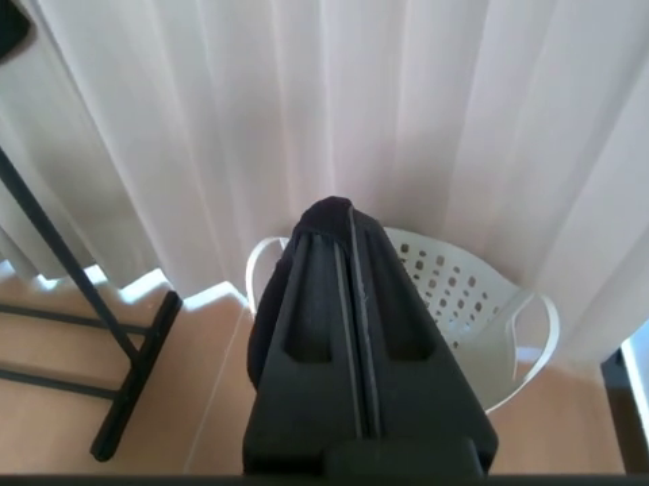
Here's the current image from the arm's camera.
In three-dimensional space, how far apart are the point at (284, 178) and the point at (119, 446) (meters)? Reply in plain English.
In the real scene, the point at (284, 178) and the point at (119, 446) are separated by 0.645 m, point to point.

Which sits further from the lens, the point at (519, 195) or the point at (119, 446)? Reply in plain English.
Seen from the camera, of the point at (119, 446) and the point at (519, 195) the further one is the point at (119, 446).

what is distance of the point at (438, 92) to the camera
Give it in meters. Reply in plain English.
The distance between the lens and the point at (438, 92) is 0.591 m.

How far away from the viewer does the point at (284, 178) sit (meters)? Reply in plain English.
The depth of the point at (284, 178) is 0.788 m.

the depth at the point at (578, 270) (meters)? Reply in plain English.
Along the camera's viewing axis, the point at (578, 270) is 0.757 m out.

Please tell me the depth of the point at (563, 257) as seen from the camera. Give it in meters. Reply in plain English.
The distance from the camera to the point at (563, 257) comes out to 0.738 m.

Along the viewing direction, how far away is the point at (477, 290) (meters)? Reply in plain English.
The depth of the point at (477, 290) is 0.803 m.

